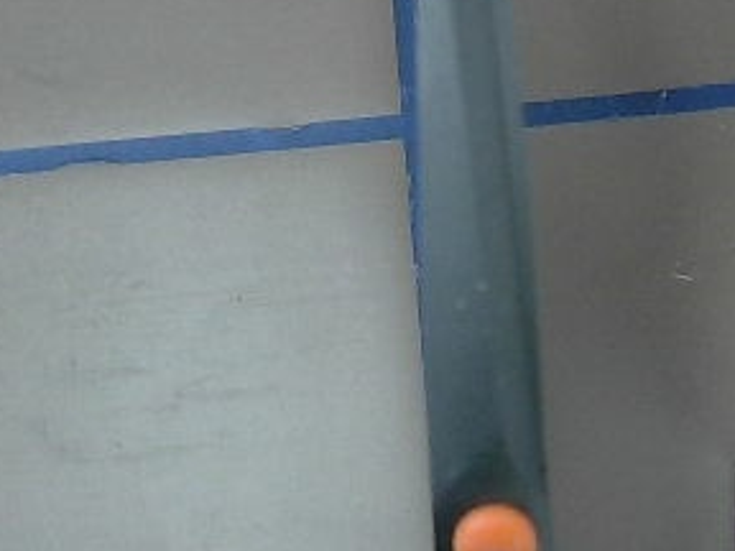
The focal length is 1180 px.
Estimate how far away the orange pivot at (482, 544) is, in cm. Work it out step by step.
True span ~ 1.0 cm
Edge pixels: (452, 544), (537, 544)
Apparent span = 537 - 452 = 85 px
Depth = focal length * true span / apparent span = 1180 * 1.0 / 85 = 13.9 cm
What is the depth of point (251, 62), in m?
0.472
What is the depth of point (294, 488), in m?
0.512
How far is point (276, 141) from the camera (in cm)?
47.9
